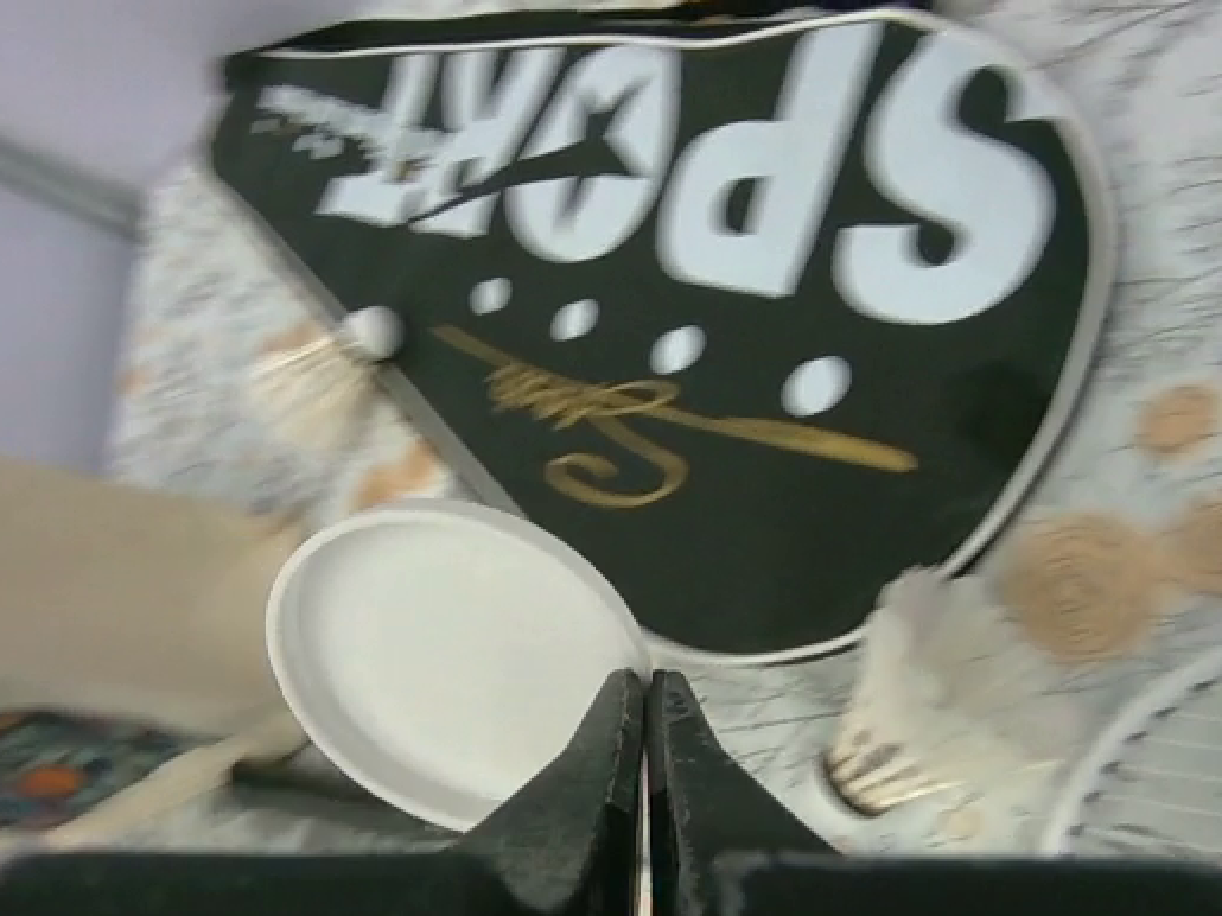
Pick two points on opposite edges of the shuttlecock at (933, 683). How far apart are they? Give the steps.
Actual span ≈ 6.0 cm
Edge pixels: (902, 575), (963, 783)
Apparent span = sqrt((963 - 902)^2 + (783 - 575)^2) = 217 px
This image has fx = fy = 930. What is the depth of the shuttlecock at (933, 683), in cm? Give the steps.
Depth = focal length * actual span / apparent span = 930 * 6.0 / 217 = 25.7 cm
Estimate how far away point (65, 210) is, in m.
0.812
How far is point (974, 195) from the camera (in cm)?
29.5
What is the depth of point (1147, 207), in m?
0.278
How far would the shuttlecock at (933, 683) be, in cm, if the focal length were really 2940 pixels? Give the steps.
Depth = focal length * actual span / apparent span = 2940 * 6.0 / 217 = 81.3 cm
